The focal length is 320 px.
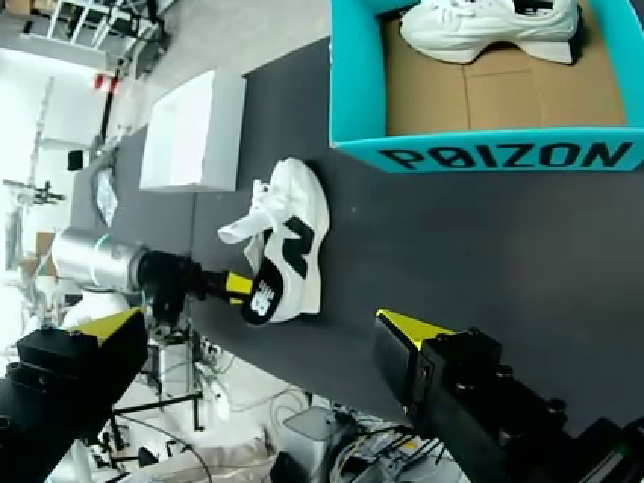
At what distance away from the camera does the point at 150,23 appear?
108.98 inches

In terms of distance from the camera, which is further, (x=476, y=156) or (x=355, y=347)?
(x=355, y=347)

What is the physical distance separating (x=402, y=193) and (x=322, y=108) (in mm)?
236

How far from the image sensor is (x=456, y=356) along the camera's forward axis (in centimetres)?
7.5

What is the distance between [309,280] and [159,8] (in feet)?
13.75

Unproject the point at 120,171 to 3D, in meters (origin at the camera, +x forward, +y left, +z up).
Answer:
(1.298, 0.963, 0.322)

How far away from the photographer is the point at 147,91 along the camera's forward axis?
3.03 metres

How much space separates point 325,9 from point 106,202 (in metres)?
1.64

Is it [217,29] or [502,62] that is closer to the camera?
[502,62]

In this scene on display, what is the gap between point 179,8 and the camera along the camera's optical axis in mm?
2732

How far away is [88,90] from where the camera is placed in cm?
347.8

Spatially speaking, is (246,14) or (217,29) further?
(217,29)

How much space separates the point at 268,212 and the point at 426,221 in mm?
251

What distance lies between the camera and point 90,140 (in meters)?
3.61

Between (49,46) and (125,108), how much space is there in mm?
1760

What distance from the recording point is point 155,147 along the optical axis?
34.38 inches

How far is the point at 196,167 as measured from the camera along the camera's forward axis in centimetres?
83.3

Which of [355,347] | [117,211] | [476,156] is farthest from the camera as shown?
[117,211]

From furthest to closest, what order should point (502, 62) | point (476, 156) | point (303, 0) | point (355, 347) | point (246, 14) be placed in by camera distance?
point (246, 14) > point (303, 0) > point (355, 347) > point (502, 62) > point (476, 156)

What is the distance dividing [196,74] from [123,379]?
9.461 feet

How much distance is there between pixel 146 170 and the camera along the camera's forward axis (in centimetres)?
86.2

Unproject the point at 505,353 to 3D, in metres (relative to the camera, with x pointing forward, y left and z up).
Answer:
(0.380, -0.264, -0.162)

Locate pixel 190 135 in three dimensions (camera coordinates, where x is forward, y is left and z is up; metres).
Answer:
(0.857, 0.387, 0.314)
